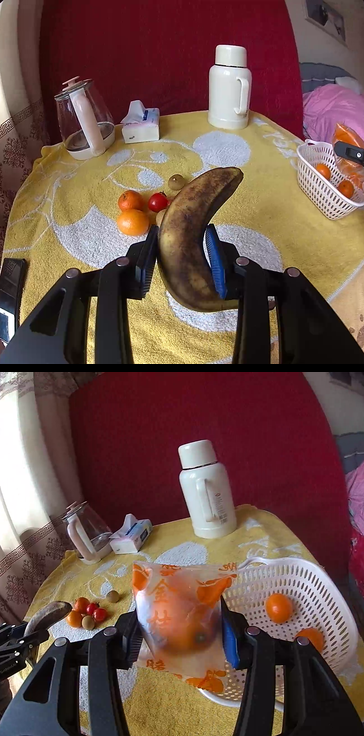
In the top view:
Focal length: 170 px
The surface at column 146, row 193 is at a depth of 0.289 metres.
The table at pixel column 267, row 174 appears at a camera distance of 0.308 metres.
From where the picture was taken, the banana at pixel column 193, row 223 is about 0.102 metres away.
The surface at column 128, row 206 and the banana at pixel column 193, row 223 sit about 0.160 metres from each other.
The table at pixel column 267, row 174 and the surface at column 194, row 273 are 0.283 metres apart.
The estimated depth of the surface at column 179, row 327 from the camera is 0.132 metres.
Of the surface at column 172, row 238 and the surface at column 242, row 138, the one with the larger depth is the surface at column 242, row 138.
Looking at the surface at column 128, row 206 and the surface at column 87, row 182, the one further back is the surface at column 87, row 182.
